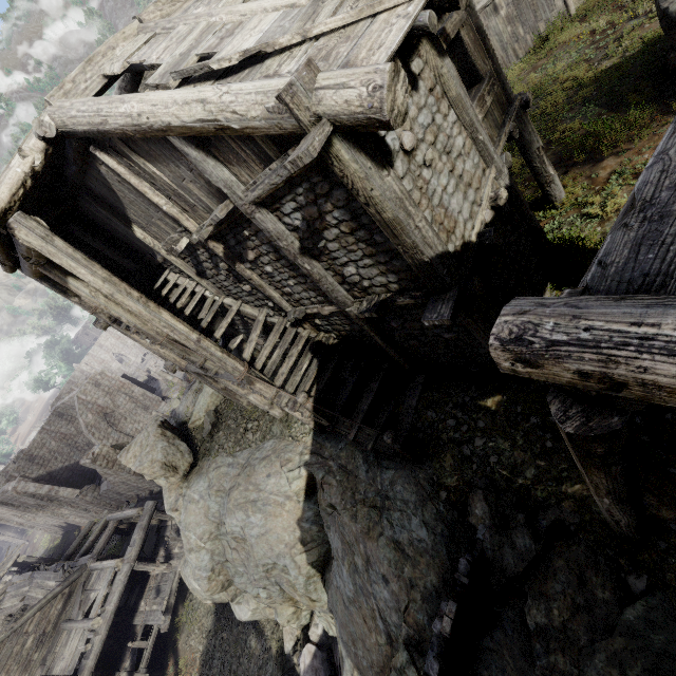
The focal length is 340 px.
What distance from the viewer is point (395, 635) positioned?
251 inches

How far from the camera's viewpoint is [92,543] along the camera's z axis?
1944 centimetres

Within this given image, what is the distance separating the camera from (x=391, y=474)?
25.8 feet

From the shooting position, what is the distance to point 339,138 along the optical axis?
3.89m

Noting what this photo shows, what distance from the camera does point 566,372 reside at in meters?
1.45

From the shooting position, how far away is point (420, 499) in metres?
7.13

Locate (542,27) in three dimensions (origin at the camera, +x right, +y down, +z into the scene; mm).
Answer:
(8565, -12991, 14164)

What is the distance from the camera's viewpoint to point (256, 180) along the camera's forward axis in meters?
5.21

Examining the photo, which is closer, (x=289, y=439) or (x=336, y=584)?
(x=336, y=584)

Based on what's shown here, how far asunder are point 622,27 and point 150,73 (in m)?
15.0

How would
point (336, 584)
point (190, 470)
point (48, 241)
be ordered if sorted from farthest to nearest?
point (190, 470) → point (336, 584) → point (48, 241)

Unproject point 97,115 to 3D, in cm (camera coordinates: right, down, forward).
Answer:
(-392, -363, 552)

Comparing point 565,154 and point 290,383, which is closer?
point 290,383

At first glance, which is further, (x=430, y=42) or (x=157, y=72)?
(x=157, y=72)

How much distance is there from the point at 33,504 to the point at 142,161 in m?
40.1

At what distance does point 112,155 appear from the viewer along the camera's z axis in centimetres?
649

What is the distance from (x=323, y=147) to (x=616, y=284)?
11.6 ft

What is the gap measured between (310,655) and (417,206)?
13.6 meters

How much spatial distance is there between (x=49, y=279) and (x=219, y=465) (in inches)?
323

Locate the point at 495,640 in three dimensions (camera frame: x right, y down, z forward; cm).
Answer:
(238, 457, 510)

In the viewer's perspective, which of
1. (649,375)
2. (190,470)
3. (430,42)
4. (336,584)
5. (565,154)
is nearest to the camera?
(649,375)

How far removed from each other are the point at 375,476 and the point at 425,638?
303cm

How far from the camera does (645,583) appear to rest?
4.45 meters
